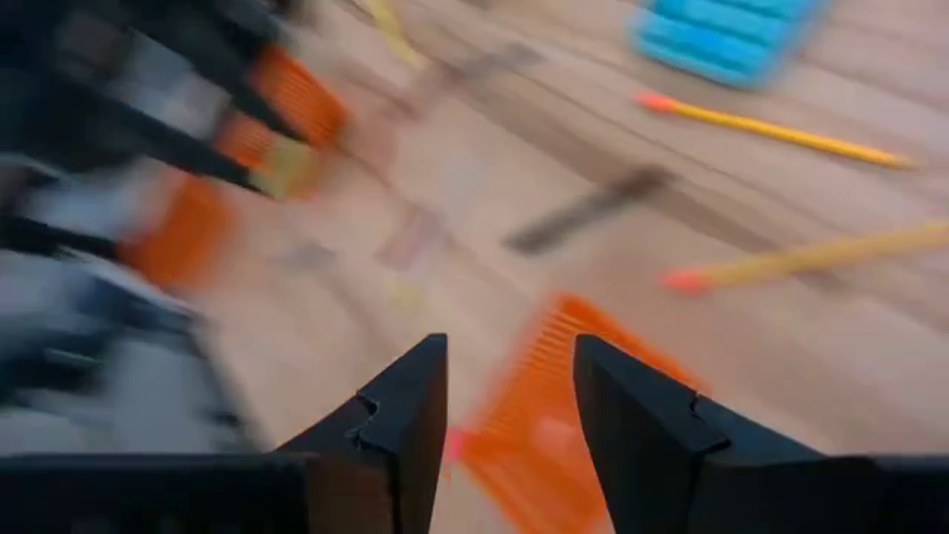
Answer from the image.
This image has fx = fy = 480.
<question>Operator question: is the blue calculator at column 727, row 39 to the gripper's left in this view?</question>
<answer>no</answer>
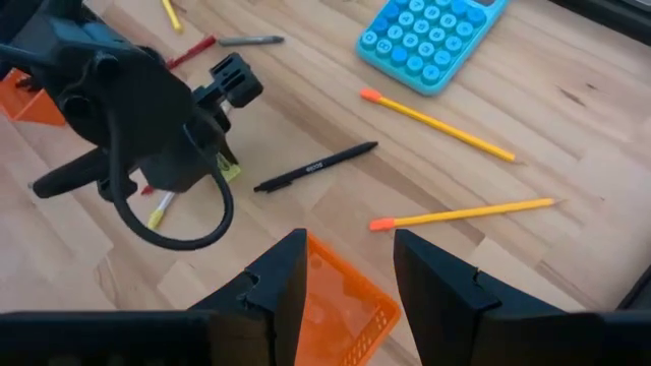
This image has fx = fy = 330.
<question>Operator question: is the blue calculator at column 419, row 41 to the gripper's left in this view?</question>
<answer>no</answer>
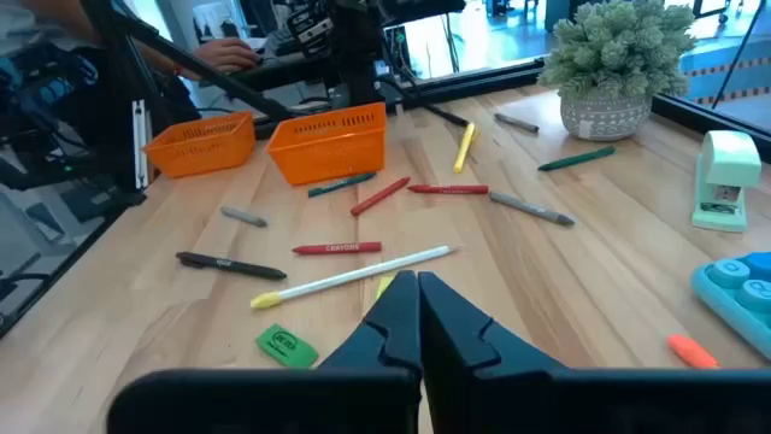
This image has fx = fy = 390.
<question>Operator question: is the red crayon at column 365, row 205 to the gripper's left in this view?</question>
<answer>yes</answer>
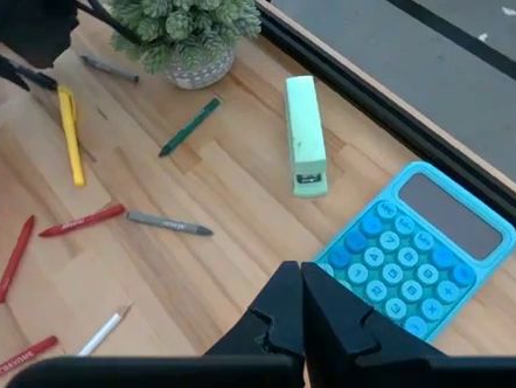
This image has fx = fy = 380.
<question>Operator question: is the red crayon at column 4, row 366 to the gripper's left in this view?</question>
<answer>yes</answer>
